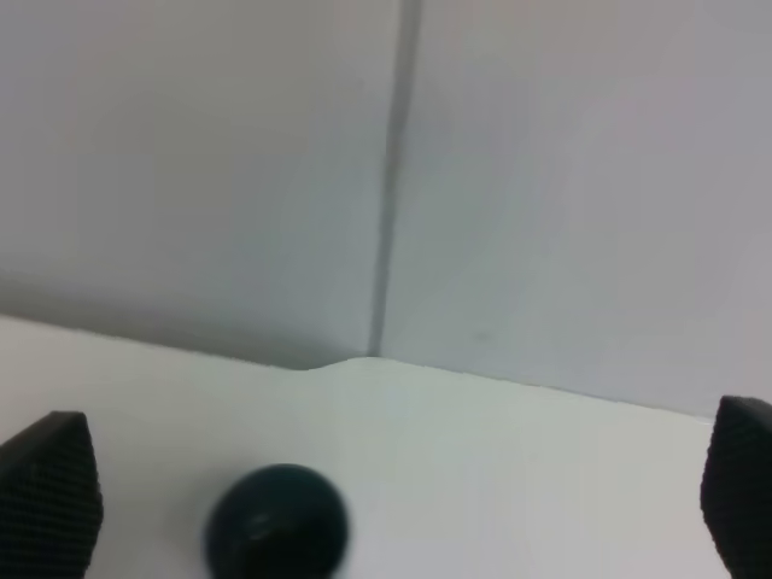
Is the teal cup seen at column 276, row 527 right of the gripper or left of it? Left, no doubt.
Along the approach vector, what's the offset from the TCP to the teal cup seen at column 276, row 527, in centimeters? Close to 20.5 centimeters.
